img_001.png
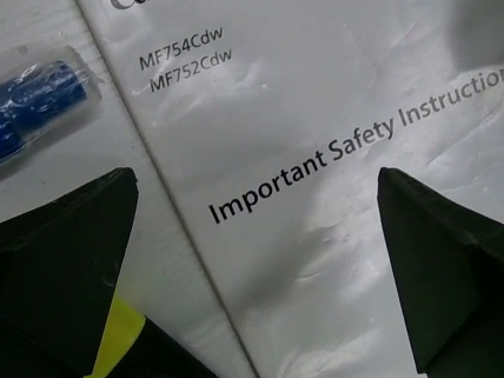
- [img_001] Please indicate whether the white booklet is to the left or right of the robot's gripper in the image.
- right
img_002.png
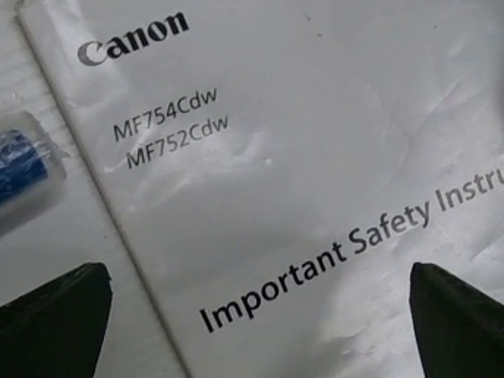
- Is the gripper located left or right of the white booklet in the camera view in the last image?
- left
